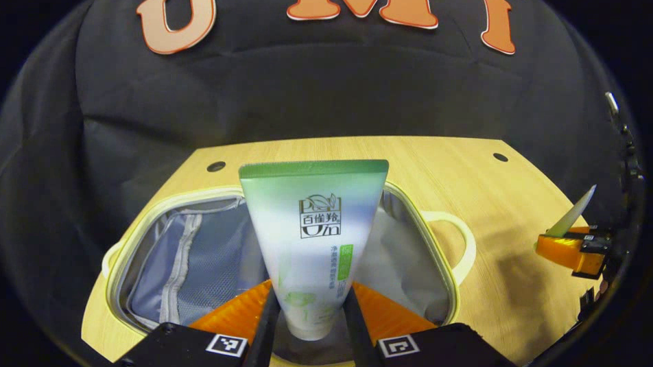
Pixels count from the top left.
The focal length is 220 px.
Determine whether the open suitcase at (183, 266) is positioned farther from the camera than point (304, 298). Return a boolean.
True
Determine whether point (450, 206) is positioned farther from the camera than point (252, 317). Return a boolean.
True
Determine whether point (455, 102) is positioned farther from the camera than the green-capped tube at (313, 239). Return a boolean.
True
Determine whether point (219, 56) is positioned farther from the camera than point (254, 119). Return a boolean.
False
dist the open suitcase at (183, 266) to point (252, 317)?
Approximately 8.8 inches.
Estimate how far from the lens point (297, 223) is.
Approximately 2.9 inches.
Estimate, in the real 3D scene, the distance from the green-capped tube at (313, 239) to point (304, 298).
Approximately 1.9 inches.
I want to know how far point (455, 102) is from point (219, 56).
Approximately 26.9 inches.
